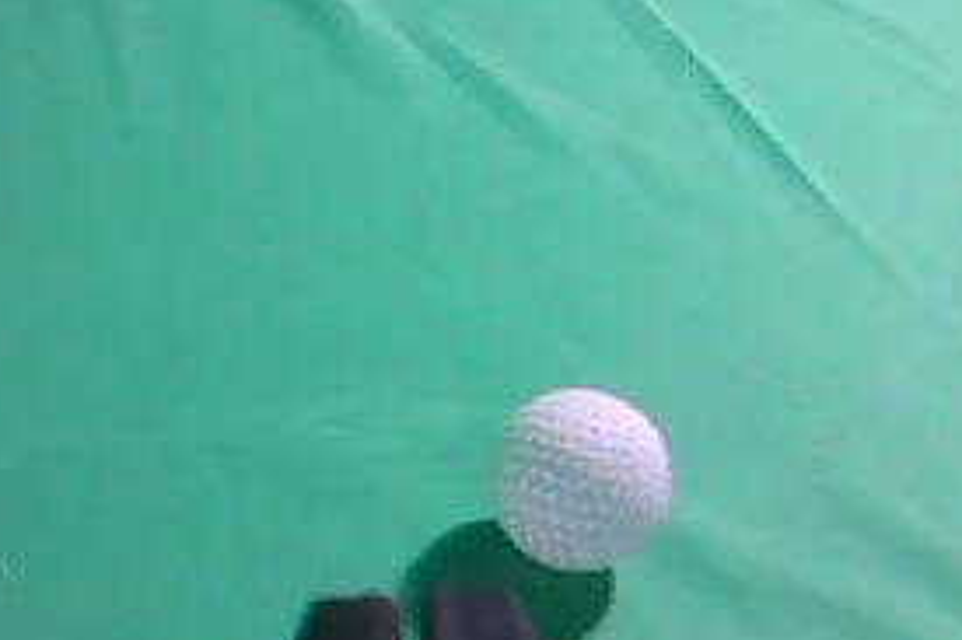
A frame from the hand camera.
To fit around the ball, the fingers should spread 3.7 centimeters.
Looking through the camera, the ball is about 36.8 centimeters away.
